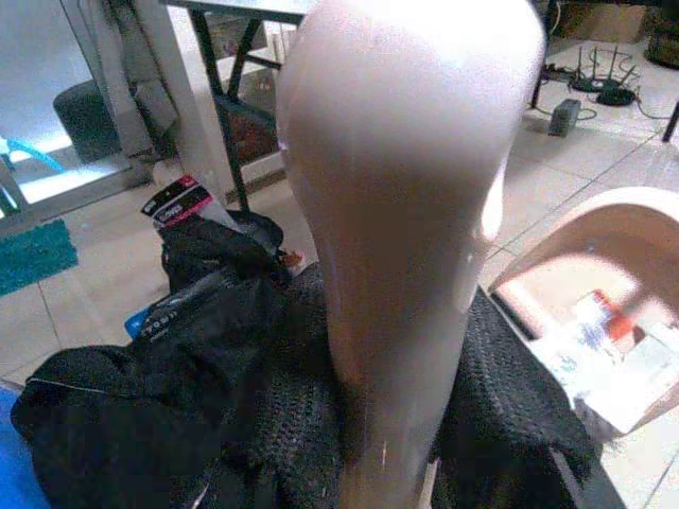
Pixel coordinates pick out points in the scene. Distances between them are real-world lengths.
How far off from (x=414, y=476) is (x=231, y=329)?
773 mm

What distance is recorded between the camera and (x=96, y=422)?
0.53 m

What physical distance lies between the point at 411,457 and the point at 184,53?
1.43 m

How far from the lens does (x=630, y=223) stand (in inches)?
20.70

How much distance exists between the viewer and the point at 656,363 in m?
0.51

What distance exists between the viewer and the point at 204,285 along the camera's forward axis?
2.793ft

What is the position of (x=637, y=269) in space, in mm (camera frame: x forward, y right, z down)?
(546, 372, 17)

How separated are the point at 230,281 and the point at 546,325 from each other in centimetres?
58.6

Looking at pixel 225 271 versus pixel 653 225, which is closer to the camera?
pixel 653 225

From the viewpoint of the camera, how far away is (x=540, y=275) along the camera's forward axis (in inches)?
23.58

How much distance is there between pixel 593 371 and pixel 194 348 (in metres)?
0.60

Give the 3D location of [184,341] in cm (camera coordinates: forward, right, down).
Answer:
(78.3, -28.6, 15.5)

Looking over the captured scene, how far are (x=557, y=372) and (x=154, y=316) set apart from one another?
0.67 m

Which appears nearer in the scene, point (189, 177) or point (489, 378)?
point (489, 378)

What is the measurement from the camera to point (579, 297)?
0.58 metres

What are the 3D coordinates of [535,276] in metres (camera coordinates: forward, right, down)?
(0.602, 0.267, 0.028)

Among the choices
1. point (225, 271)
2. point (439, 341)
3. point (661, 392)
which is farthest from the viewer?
point (225, 271)

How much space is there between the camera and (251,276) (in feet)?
3.03

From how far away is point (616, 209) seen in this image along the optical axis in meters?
0.52

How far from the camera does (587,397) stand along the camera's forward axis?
51.5cm

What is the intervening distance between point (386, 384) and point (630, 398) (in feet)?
1.89

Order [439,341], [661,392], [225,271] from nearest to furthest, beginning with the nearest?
[439,341] → [661,392] → [225,271]

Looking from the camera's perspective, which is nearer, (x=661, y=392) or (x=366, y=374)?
(x=366, y=374)
